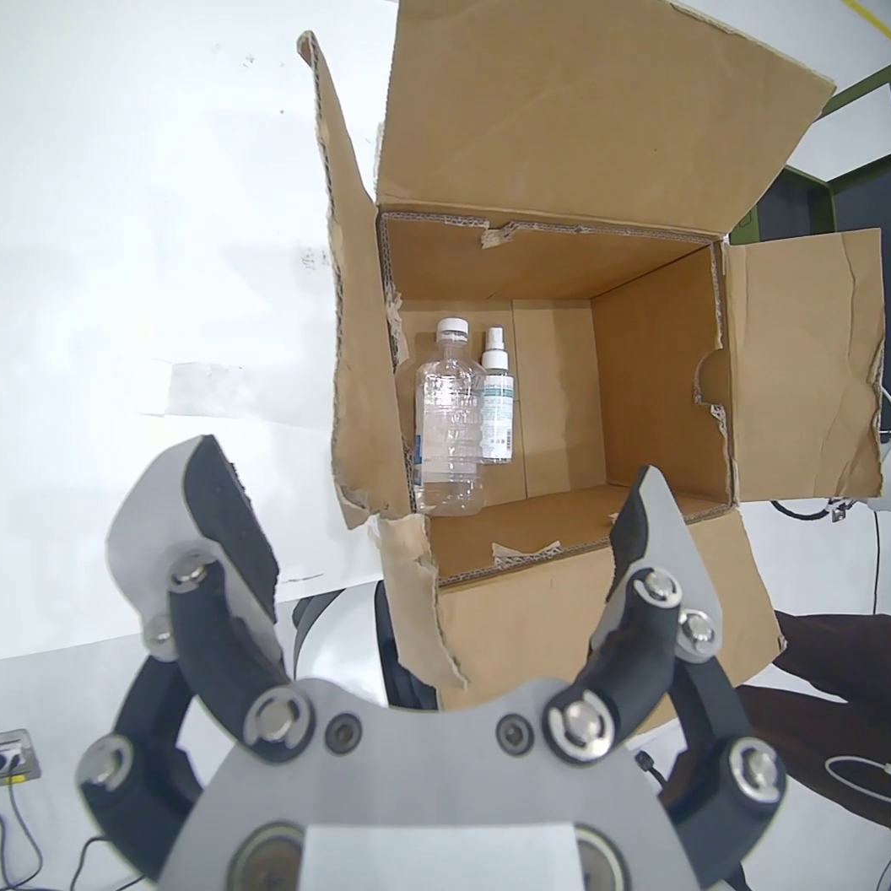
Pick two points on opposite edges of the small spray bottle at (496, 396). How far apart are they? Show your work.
True span ~ 13.8 cm
Endpoints: (496, 463), (498, 326)
Span in the image = sqrt((498 - 496)**2 + (463 - 326)**2) = 137 px
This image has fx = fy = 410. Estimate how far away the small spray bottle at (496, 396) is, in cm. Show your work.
Depth = focal length * true span / span in the image = 410 * 13.8 / 137 = 41.3 cm
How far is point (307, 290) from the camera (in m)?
0.372
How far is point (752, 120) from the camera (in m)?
0.236
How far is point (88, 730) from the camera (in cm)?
80.5
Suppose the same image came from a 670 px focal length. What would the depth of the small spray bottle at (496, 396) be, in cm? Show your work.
Depth = focal length * true span / span in the image = 670 * 13.8 / 137 = 67.5 cm
